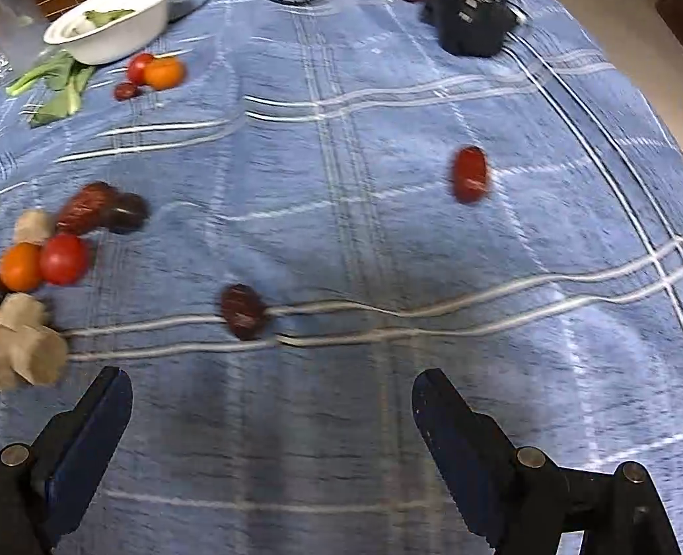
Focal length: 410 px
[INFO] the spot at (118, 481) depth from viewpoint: 0.150 metres
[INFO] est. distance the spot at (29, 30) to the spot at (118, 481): 0.507 metres
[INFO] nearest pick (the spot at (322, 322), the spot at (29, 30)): The spot at (322, 322)
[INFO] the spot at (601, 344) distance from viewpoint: 0.150 metres
